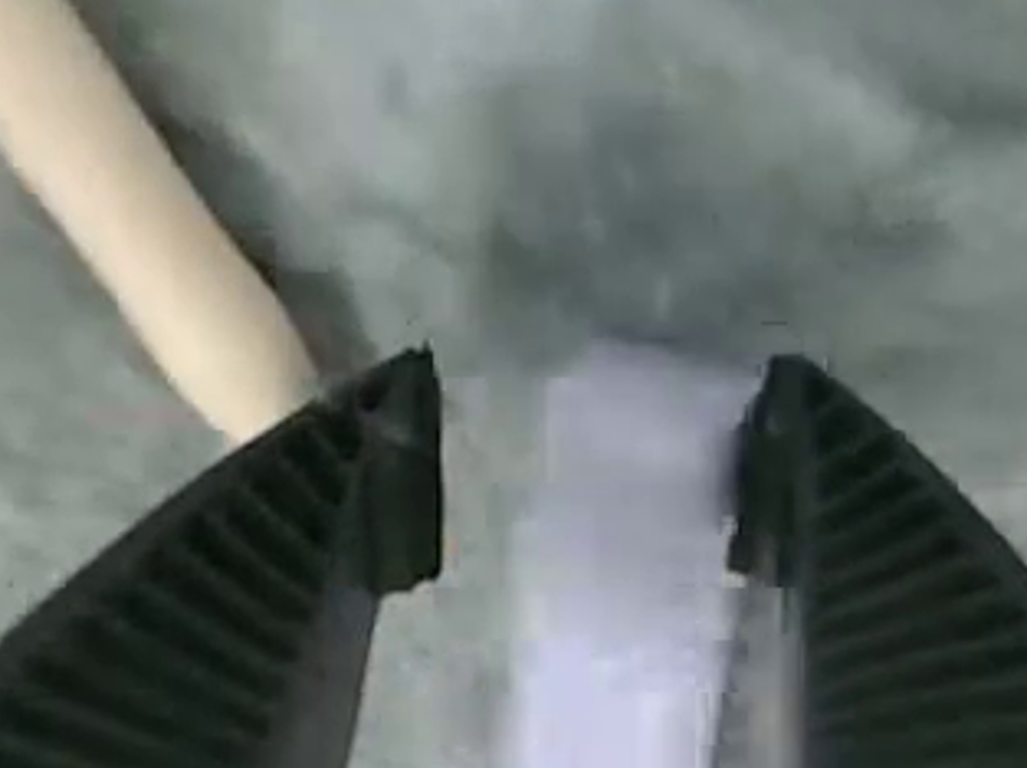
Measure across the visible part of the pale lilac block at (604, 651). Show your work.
Actual size ~ 2.0 cm
Endpoints: (509, 644), (728, 662)
Size in pixels = sqrt((728 - 509)**2 + (662 - 644)**2) = 220 px
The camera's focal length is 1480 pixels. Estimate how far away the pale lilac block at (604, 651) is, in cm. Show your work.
Depth = focal length * actual size / size in pixels = 1480 * 2.0 / 220 = 13.5 cm
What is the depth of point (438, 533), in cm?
11.9
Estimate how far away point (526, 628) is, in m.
0.13
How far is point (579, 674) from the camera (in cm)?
13.0
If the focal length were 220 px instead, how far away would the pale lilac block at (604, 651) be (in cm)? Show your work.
Depth = focal length * actual size / size in pixels = 220 * 2.0 / 220 = 2.0 cm
